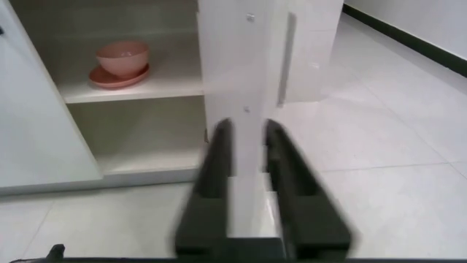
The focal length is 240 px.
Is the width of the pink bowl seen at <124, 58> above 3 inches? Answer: yes
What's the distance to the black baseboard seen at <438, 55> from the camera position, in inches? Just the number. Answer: 61.0
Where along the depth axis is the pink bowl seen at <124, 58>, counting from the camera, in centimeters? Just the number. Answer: 59.3
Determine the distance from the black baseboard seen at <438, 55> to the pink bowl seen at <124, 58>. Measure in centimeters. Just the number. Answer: 192.5
